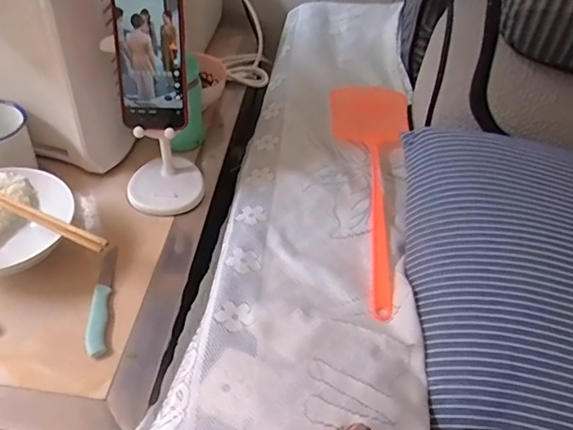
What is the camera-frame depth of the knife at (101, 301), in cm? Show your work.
Opposite edges: (106, 252), (94, 358)
Actual size across the view ≈ 11.5 cm
Size in the image = √((106 − 94)² + (358 − 252)²) = 107 px
Focal length ≈ 490 px
Depth = focal length × actual size ÷ size in the image = 490 × 11.5 ÷ 107 = 52.7 cm
